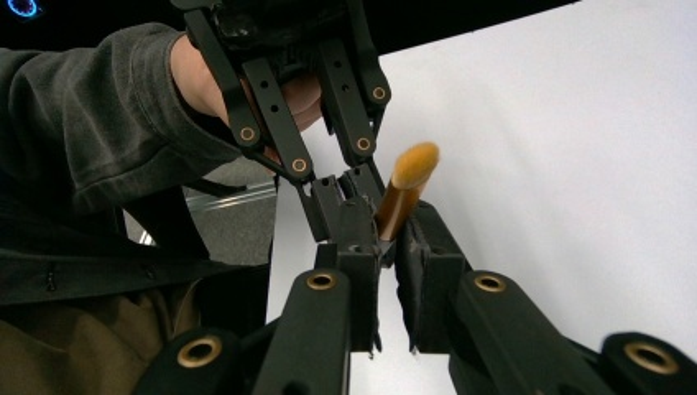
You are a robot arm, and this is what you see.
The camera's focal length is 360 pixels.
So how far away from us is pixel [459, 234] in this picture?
269 mm.
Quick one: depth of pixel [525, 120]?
330 mm.
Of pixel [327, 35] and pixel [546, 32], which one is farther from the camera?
Pixel [546, 32].
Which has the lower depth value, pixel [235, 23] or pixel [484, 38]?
Pixel [235, 23].
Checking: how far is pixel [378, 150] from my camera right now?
355 mm.
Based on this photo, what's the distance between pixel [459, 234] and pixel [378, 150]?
125 mm.
